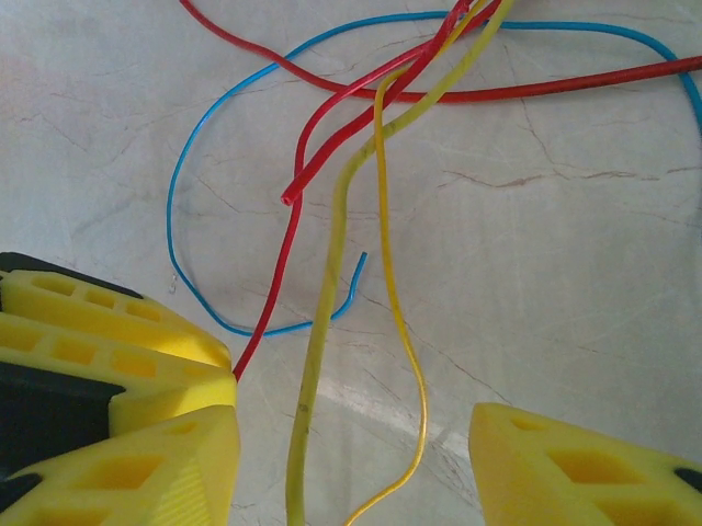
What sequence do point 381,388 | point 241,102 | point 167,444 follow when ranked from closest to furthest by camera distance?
point 167,444
point 381,388
point 241,102

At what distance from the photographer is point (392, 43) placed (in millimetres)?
146

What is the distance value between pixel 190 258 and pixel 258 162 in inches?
2.26

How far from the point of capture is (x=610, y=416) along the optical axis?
0.380 ft

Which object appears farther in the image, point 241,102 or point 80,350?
point 241,102

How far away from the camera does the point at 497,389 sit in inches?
5.15

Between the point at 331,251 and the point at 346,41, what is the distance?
7.7 cm

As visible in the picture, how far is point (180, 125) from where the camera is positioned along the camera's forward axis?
0.202 metres

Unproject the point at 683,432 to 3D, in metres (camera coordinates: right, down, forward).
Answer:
(0.085, 0.042, 0.108)

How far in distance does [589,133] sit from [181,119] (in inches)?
6.68

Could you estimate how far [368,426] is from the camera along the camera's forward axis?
154 millimetres

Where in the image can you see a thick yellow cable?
(318,329)

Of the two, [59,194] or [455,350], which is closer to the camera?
[455,350]

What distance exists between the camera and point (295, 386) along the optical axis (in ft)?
0.557

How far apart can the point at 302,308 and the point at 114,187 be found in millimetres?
137

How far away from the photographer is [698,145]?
10.5cm

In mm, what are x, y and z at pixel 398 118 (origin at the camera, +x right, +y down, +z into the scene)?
(18, -49, 144)

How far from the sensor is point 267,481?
178mm
